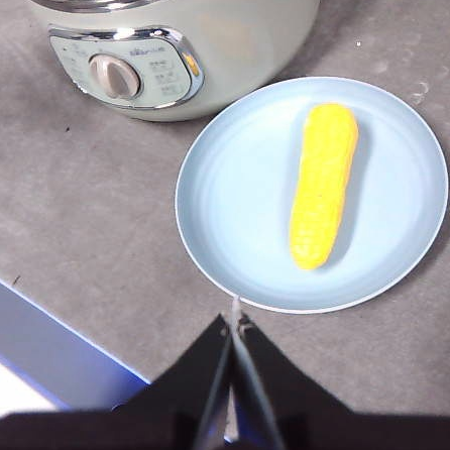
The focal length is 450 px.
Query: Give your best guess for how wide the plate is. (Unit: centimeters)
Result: Approximately 20 centimeters.
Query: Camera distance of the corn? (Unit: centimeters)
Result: Approximately 32 centimeters.
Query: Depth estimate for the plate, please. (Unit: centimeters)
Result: Approximately 37 centimeters.
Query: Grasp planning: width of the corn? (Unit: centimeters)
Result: It measures about 3 centimeters.
